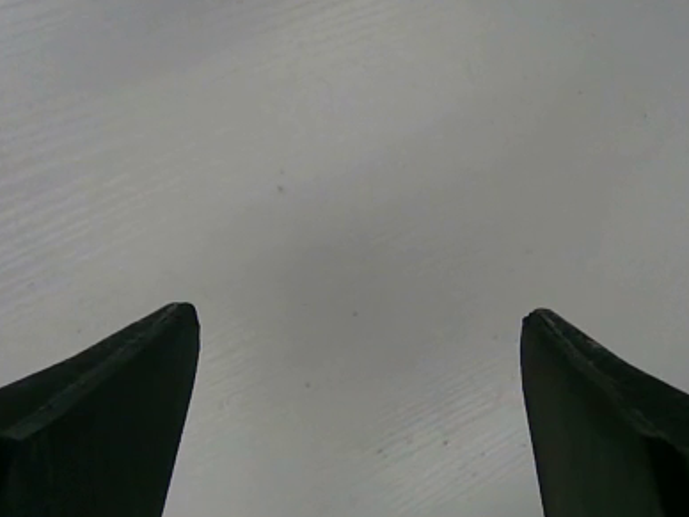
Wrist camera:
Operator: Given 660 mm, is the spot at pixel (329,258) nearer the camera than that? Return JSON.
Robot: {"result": true}
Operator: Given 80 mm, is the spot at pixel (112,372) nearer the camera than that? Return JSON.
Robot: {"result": false}
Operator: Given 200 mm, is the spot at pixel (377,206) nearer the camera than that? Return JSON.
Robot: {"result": false}
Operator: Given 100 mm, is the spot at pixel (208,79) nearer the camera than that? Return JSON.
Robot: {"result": false}
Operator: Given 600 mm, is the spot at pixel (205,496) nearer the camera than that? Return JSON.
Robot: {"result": true}
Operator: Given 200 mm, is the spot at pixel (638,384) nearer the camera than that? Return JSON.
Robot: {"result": true}
